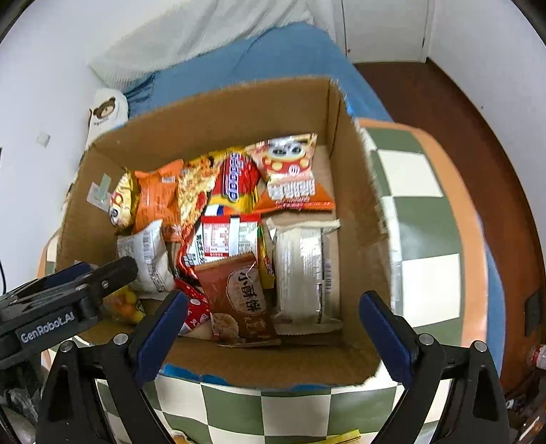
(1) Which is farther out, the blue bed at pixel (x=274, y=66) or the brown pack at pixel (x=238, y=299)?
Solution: I'd go with the blue bed.
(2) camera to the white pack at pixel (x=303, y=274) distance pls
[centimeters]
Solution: Close to 19.6 cm.
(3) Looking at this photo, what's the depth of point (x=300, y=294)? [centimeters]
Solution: About 19.0 cm.
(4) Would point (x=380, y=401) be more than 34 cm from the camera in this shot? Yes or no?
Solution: no
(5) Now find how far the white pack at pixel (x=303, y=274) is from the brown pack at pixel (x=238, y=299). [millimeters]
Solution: Approximately 64 mm.
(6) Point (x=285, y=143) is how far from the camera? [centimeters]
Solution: Estimated at 23.8 cm.
